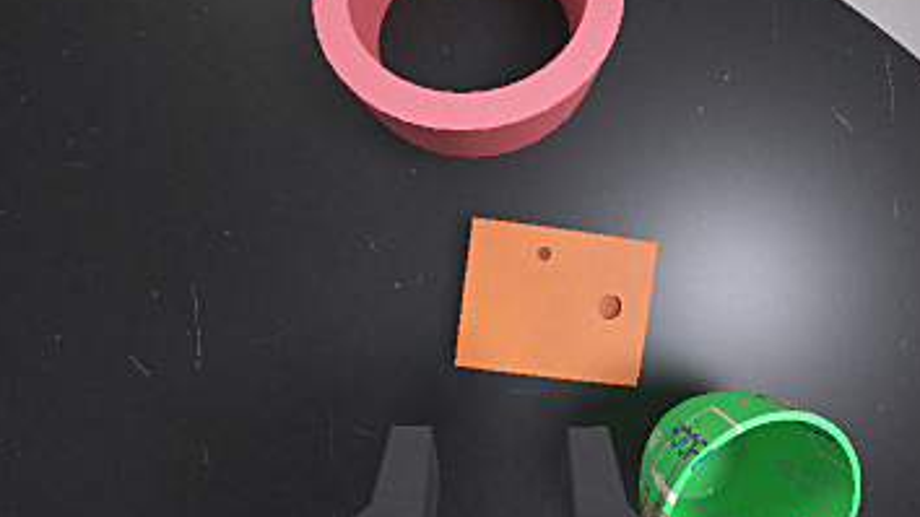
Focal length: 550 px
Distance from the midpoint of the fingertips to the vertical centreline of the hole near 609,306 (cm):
4.9
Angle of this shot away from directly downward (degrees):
4
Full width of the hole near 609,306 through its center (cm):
0.9
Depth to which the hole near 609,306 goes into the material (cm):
0.5
